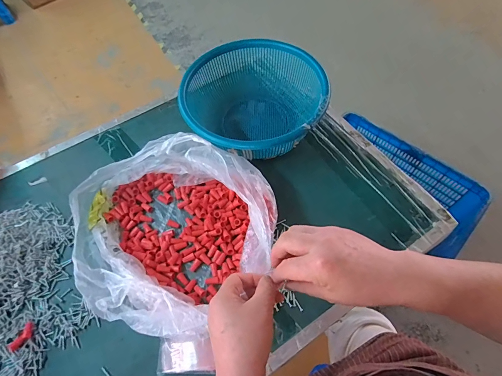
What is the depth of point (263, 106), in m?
0.570
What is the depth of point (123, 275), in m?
0.463
